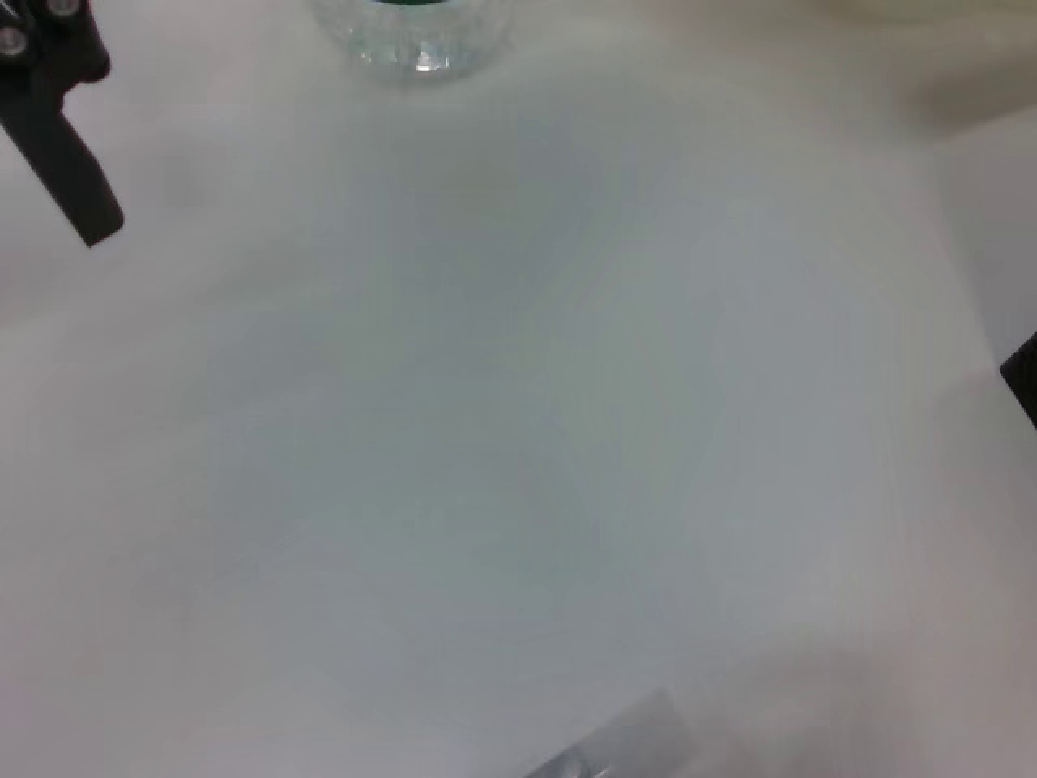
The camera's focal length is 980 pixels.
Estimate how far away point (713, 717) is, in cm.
20.1
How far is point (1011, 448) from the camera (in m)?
0.230
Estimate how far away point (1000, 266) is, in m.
0.252
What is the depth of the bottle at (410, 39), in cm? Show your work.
Actual size ≈ 4.5 cm
Endpoints: (336, 39), (499, 39)
Size in pixels = 499 - 336 = 163 px
Distance from the camera = focal length × actual size / size in pixels = 980 × 4.5 / 163 = 27.1 cm
